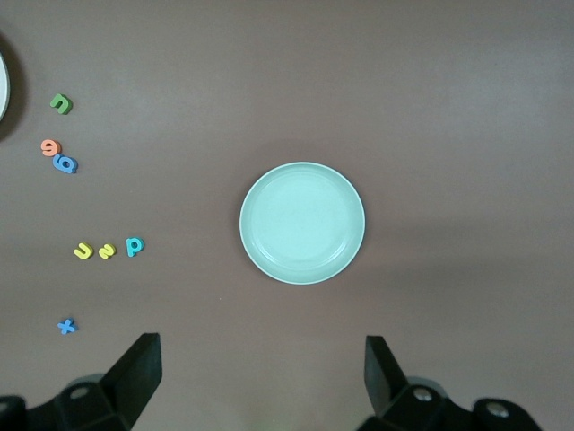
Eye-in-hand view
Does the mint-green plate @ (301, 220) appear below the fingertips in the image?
No.
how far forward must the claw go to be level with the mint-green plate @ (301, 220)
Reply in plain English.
Something like 40.8 cm.
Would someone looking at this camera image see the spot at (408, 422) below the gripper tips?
Yes.
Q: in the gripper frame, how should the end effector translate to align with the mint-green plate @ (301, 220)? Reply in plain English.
Just 3.5 cm to the right and 0.7 cm up.
